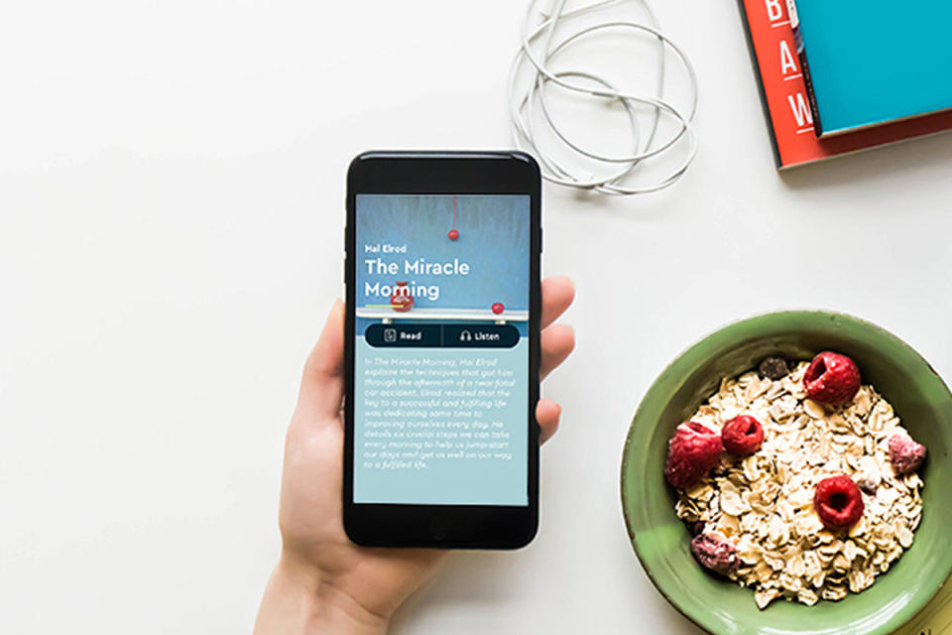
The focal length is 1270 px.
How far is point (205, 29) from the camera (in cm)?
51.0
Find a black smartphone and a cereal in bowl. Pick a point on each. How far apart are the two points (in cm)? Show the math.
Black smartphone: pixel (441, 348), depth ≈ 46.1 cm
Cereal in bowl: pixel (796, 481), depth ≈ 46.2 cm
Gap across the image ≈ 13.8 cm
Depth gap = 46.2 − 46.1 = 0.1 cm
Straight-line distance = √(gap across the image² + depth gap²) = √(13.8² + 0.1²) = 13.8 cm
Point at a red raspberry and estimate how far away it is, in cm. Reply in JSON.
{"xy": [831, 379], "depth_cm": 45.5}
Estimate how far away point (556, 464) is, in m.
0.496
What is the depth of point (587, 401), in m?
0.498
